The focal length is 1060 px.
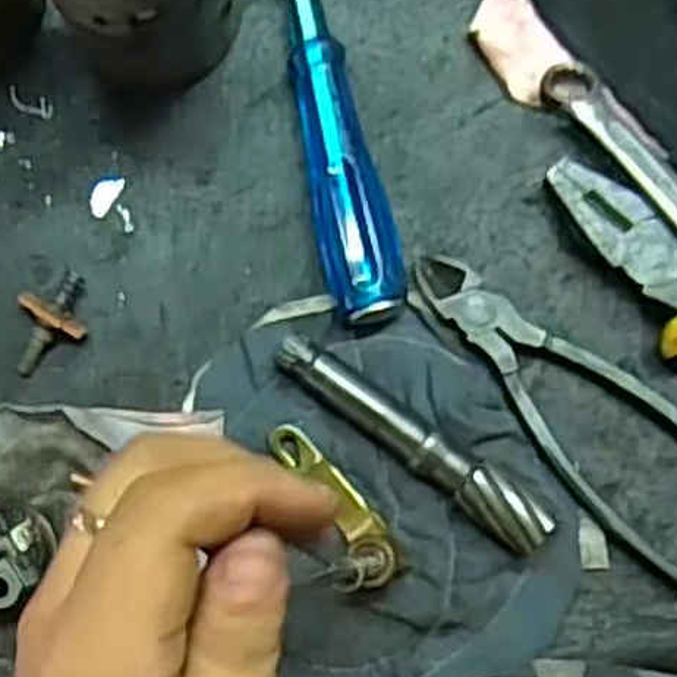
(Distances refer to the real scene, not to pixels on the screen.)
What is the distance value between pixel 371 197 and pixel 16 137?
5.79 inches

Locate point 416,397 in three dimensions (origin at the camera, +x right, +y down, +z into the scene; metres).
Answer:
(0.028, 0.023, 0.408)

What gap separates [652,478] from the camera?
16.09 inches

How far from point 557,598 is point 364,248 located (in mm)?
147

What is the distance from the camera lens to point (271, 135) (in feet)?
1.409

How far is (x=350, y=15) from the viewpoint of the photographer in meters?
0.435

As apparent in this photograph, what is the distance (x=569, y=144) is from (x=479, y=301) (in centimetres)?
6.8

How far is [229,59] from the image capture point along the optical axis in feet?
1.419

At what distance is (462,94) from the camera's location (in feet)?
1.418

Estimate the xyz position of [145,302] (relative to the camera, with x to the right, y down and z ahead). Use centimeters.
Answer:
(-7.8, -1.4, 42.5)

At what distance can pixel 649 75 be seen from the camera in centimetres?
42.5

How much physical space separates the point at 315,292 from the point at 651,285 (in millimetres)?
120

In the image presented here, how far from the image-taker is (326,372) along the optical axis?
402mm

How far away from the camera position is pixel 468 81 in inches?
17.04

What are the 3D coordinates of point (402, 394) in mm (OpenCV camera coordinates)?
(22, 22, 408)

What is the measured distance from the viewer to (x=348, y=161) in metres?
0.406
